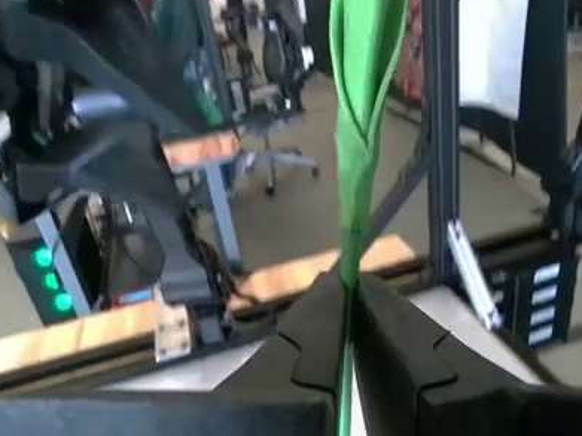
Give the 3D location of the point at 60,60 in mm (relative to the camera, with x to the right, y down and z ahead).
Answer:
(-89, -61, 187)

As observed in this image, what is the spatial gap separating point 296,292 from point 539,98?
2203mm

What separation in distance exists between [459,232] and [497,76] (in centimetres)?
230.3

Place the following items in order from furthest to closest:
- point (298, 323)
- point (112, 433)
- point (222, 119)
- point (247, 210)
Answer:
point (247, 210) > point (222, 119) > point (298, 323) > point (112, 433)

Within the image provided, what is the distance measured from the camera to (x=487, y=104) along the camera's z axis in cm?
281.6

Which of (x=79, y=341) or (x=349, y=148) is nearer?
(x=349, y=148)

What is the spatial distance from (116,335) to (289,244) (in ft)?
6.316

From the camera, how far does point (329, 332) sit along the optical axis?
7.4cm

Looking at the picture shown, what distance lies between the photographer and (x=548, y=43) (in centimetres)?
223.0

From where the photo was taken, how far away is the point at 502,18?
2.455m

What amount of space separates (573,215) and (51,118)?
76.9 cm

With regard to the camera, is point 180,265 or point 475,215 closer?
point 180,265

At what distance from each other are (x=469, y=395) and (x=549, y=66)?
104.10 inches

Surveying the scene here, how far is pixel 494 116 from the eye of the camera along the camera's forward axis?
282.5cm

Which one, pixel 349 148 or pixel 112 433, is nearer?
pixel 112 433

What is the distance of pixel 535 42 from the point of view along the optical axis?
230.5 centimetres

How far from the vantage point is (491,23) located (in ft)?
8.338

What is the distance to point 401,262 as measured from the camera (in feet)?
2.574

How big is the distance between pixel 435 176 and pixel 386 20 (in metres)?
0.616

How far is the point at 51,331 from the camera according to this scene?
791mm

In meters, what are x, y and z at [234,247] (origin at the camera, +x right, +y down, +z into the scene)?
(-0.211, 0.111, 1.825)

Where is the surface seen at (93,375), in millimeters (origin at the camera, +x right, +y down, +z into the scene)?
(-271, 216, 668)

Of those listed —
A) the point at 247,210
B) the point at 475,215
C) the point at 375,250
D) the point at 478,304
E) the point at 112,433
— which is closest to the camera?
the point at 112,433
